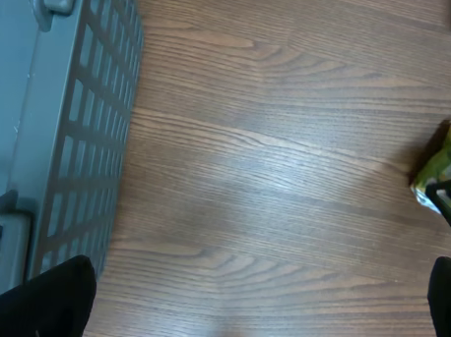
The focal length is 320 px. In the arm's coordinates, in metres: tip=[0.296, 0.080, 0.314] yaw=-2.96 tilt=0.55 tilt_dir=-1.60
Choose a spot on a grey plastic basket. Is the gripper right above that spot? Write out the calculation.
Grey plastic basket: at (40, 65)
Spot straight below the gripper: (224, 206)
Gap right in the image: about -0.107 m
Gap up in the image: about 0.091 m
Image right, in the arm's axes = (cos(yaw), sin(yaw)) = (cos(-2.96), sin(-2.96)) = (-0.984, -0.181)
Image up, in the arm's axes = (-sin(yaw), cos(yaw)) = (0.181, -0.984)
Move = gap right * image right + gap up * image up = -0.107 * (-0.984, -0.181) + 0.091 * (0.181, -0.984) = (0.122, -0.070) m
Target = tip + move = (0.296, 0.080) + (0.122, -0.070) = (0.418, 0.010) m
Distance to move = sqrt(0.122^2 + (-0.070)^2) = 0.141 m
Lined up (within 0.02 m)? 0.141 >= 0.02, so no
